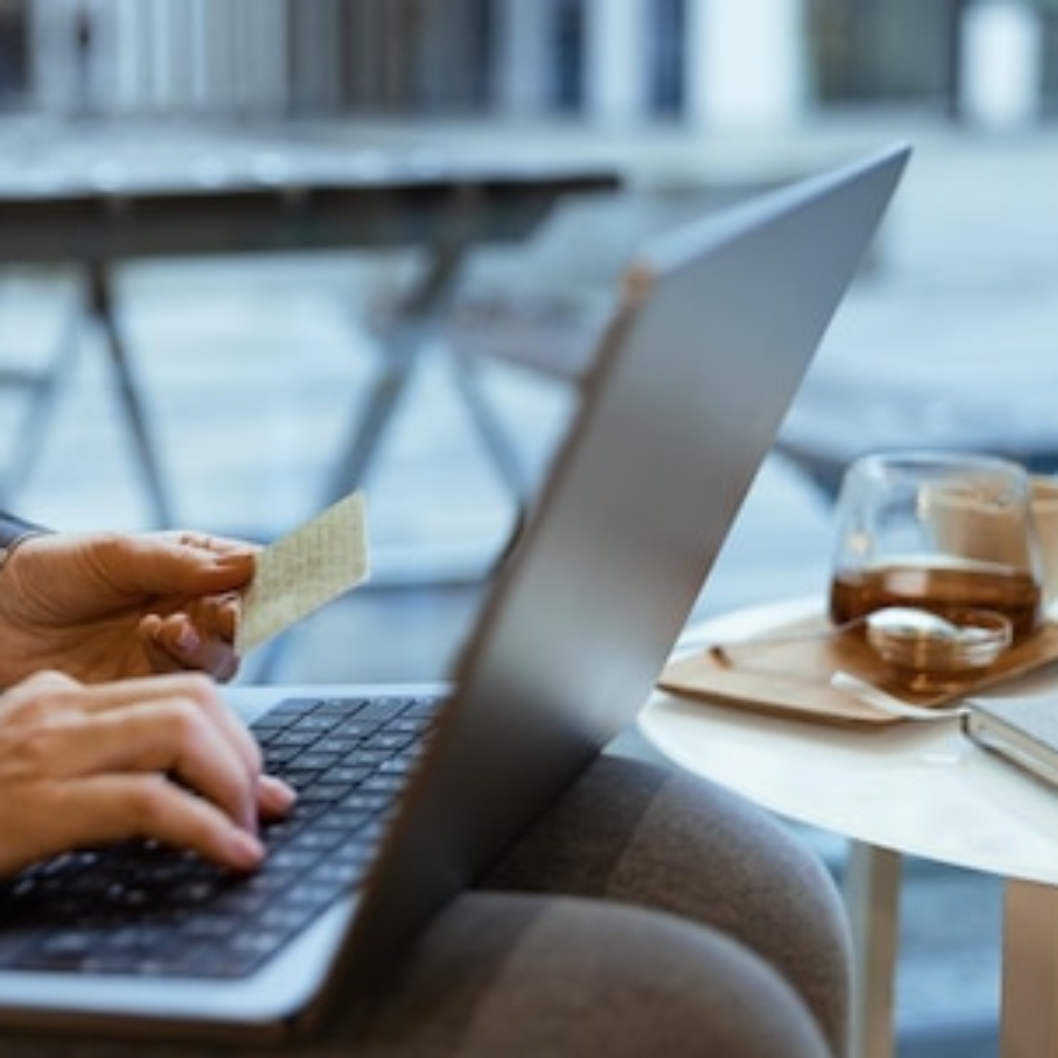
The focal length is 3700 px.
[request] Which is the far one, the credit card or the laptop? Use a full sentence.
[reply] Of the two, the credit card and the laptop, the farther is the credit card.
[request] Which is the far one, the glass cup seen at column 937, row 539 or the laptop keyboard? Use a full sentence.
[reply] Of the two, the glass cup seen at column 937, row 539 and the laptop keyboard, the farther is the glass cup.
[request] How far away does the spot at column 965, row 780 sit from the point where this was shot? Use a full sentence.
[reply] The range from the camera to the spot at column 965, row 780 is 1.33 metres.
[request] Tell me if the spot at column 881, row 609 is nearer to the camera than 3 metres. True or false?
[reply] True.
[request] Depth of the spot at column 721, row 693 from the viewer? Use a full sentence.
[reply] The camera is separated from the spot at column 721, row 693 by 1.42 metres.
